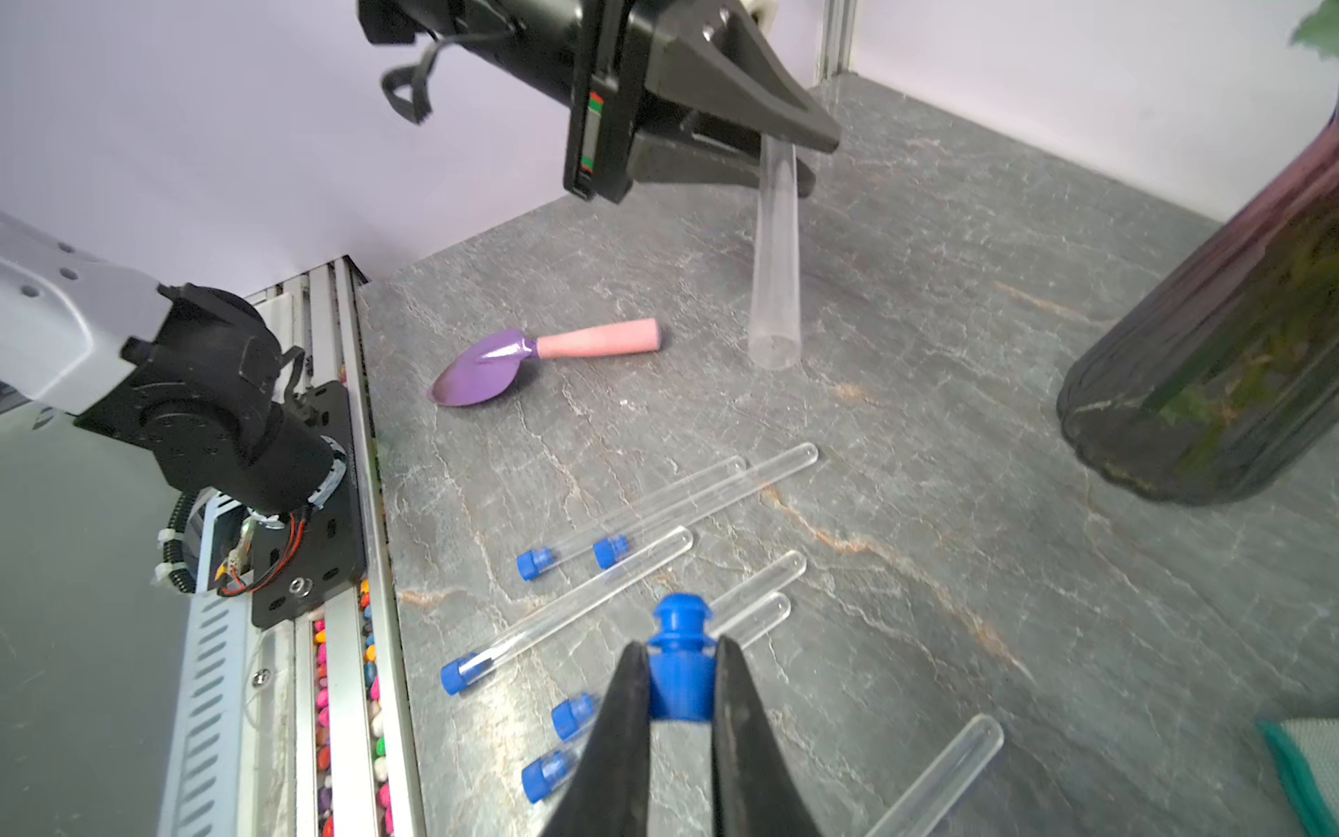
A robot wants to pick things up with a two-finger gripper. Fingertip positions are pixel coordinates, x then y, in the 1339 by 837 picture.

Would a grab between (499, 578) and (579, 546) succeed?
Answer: Yes

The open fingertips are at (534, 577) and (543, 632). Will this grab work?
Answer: No

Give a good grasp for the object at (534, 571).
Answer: [[534, 543], [547, 591]]

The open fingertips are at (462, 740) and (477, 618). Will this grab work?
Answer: Yes

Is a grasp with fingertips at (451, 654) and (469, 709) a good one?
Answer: Yes

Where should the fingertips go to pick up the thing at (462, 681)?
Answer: [[460, 645], [478, 704]]

